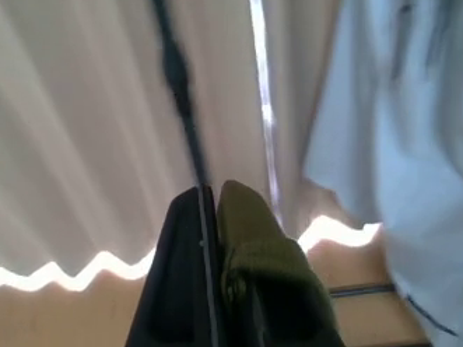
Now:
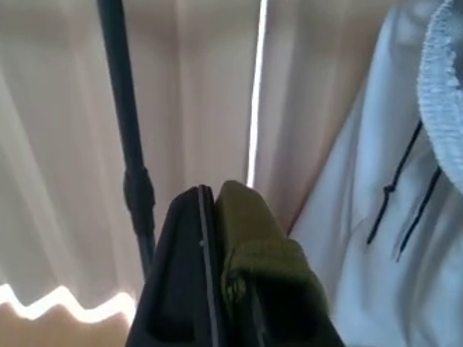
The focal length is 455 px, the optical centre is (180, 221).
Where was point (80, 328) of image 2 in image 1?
[128, 286]
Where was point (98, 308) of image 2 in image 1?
[142, 261]
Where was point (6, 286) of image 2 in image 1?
[51, 262]
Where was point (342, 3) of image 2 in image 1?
out of view
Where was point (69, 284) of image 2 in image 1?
[109, 247]
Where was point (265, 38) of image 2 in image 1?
out of view
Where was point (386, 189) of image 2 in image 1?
[402, 11]
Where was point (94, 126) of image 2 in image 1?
[105, 55]
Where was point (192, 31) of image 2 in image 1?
out of view
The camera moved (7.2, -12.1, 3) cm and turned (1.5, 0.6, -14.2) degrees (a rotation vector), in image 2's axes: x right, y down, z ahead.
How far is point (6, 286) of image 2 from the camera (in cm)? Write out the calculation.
Same point in image 1: (51, 262)
Lens distortion: small
With the camera's turn undone = (51, 262) rotated by (-1.5, -0.6, 14.2) degrees = (38, 240)
Parallax in y = 240 - 286 = -46 px
Pixels from centre = 240 - 221 = 19 px
Depth = (focal length × move down - pixels from centre × move ahead) / parallax = (455 × (-12.1) - 19 × 3) / (-46) = (-5505.5 - 57) / (-46) = -5562.5 / (-46) = 120.9 cm
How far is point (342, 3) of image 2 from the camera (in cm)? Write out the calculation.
Same point in image 1: out of view, so can't triangulate
Depth by eye ≈ 53.6 cm
